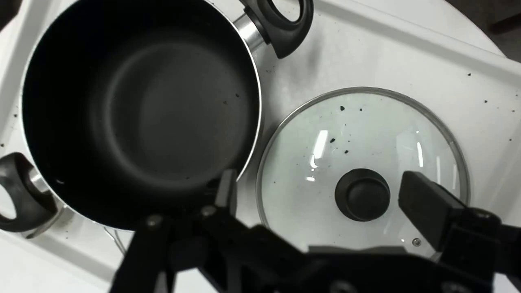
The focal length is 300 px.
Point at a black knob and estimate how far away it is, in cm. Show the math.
Pixel: (362, 197)
Edges: (359, 221), (365, 168)
Apparent size = sqrt((365 - 359)^2 + (221 - 168)^2) = 53 px
Physical size ≈ 6.3 cm
Distance from the camera = focal length * physical size / apparent size = 300 * 6.3 / 53 = 35.7 cm
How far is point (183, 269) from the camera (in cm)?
11.5
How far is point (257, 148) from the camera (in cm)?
38.9
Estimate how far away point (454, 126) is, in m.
0.36
